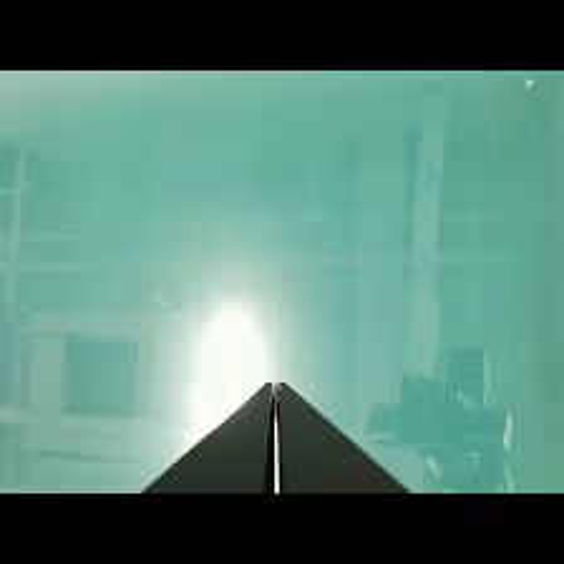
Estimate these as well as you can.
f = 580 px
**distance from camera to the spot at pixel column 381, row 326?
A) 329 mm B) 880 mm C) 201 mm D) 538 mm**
A) 329 mm

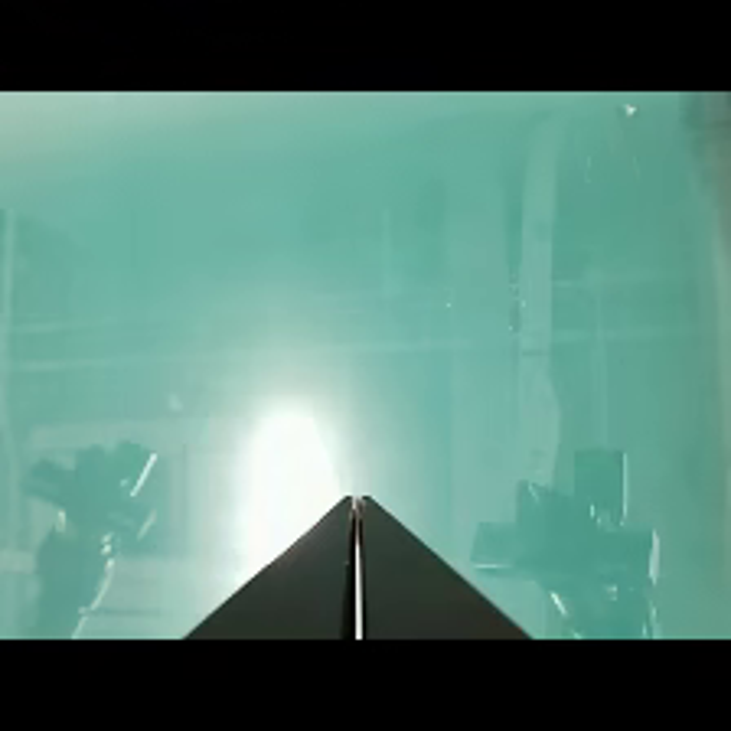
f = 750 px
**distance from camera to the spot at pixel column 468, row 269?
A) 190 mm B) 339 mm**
B) 339 mm

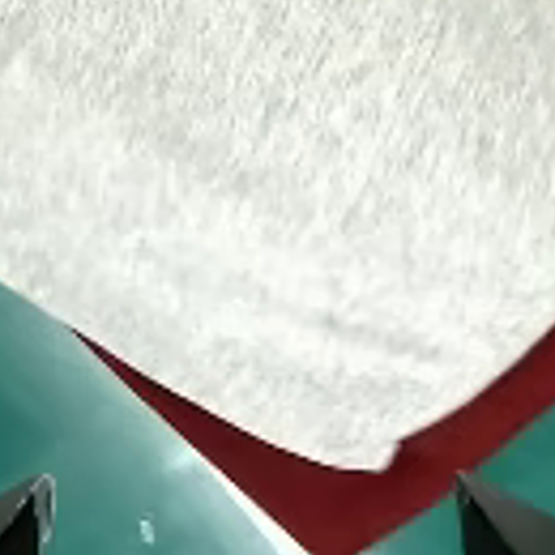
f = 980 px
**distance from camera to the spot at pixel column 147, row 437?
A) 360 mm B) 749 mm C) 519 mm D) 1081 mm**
A) 360 mm

